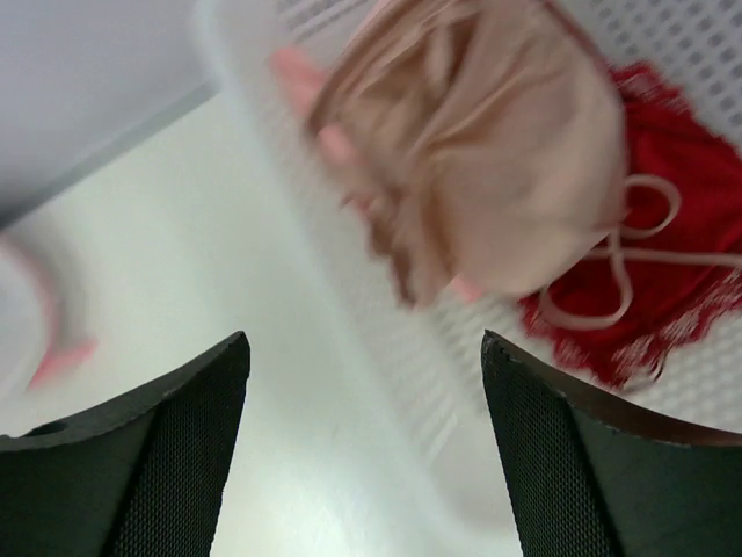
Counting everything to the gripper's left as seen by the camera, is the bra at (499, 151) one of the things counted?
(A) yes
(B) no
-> B
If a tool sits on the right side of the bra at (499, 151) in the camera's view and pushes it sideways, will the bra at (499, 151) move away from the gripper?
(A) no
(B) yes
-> A
